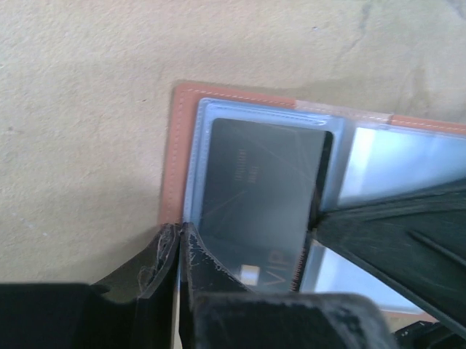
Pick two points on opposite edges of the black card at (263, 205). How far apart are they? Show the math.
Actual span ≈ 5.6 cm
Opposite edges: (203, 197), (310, 212)
Span in pixels = √((310 - 203)² + (212 - 197)²) = 108 px
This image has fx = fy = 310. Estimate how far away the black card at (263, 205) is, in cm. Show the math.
Distance = focal length × actual span / span in pixels = 310 × 5.6 / 108 = 16.1 cm
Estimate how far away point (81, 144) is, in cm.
13.1
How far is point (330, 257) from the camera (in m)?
0.16
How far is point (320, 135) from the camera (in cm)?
15.5
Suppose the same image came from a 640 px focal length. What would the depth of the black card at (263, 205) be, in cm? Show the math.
Distance = focal length × actual span / span in pixels = 640 × 5.6 / 108 = 33.2 cm
